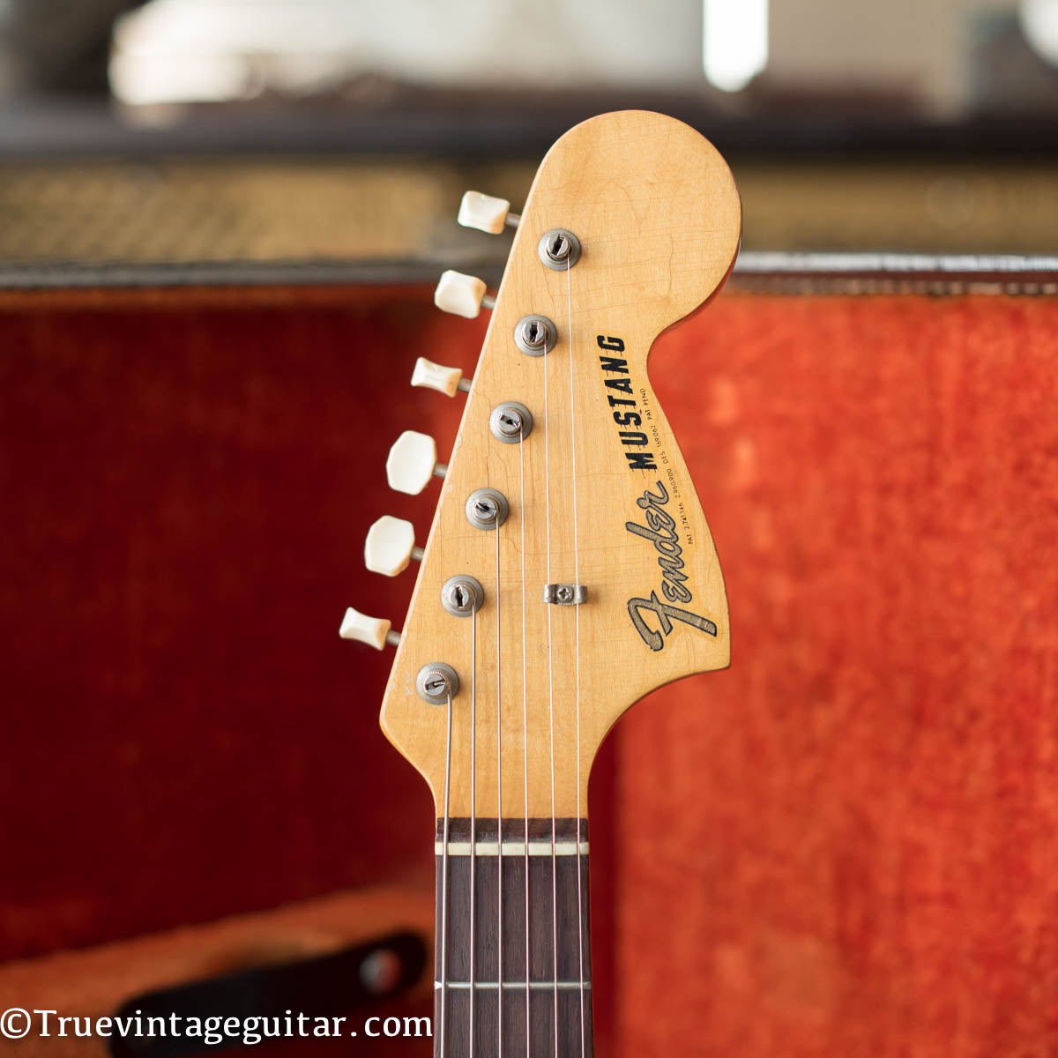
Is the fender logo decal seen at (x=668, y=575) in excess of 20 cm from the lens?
Yep
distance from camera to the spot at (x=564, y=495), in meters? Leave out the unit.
0.384
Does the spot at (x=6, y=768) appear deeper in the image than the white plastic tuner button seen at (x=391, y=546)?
Yep
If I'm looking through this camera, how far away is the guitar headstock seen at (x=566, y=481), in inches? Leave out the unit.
15.1
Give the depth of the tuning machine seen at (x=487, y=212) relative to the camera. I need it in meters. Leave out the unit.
0.374
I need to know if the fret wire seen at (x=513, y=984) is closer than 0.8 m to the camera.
Yep
